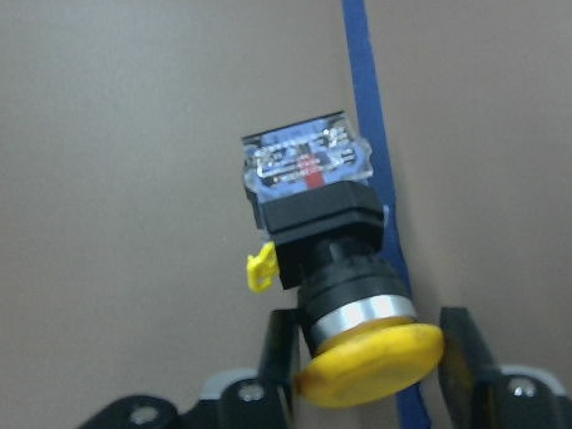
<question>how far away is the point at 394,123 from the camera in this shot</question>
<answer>22.4cm</answer>
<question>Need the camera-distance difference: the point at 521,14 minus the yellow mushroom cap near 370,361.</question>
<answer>12.0cm</answer>
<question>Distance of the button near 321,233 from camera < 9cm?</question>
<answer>nope</answer>
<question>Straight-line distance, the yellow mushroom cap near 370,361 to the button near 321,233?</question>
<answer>3.8cm</answer>
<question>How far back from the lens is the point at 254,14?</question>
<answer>25.9cm</answer>
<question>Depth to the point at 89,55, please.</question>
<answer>25.3cm</answer>
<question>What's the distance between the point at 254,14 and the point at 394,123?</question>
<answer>8.5cm</answer>
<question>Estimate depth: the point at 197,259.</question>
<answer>20.0cm</answer>
